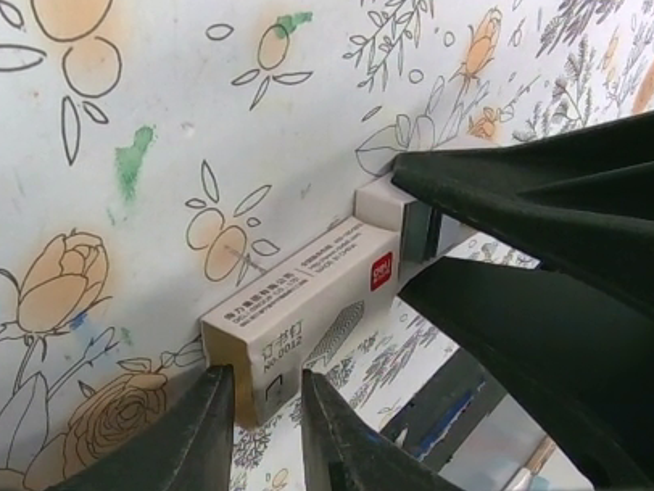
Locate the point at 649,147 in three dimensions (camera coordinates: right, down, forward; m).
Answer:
(0.076, -0.023, 0.159)

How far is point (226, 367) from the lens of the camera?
13.7 centimetres

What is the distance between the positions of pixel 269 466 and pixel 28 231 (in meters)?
0.126

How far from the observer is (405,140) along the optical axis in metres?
0.177

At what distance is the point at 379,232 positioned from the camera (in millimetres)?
162

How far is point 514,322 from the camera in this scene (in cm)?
16.6

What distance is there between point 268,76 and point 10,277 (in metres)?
0.060

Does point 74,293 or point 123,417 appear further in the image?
point 123,417

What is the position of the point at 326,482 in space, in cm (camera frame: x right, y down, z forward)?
(0.0, 3.2, 8.2)

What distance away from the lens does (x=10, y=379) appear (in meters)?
0.100

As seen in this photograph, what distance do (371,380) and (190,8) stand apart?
6.32 inches

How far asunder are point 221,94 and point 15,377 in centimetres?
6.1

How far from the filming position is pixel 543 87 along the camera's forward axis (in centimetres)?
24.8

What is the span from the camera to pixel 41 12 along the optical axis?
8.2cm

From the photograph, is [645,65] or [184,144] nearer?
[184,144]

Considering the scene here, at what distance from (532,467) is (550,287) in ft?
2.199

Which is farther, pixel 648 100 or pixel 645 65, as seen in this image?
pixel 648 100

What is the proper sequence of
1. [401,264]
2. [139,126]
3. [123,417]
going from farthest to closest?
[401,264] → [123,417] → [139,126]

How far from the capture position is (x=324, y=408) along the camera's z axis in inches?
4.39

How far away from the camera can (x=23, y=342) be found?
0.326 ft

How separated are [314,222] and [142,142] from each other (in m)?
0.061

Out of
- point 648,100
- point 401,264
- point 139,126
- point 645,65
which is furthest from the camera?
point 648,100

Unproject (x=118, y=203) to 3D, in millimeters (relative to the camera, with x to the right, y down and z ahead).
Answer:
(-35, -7, 105)
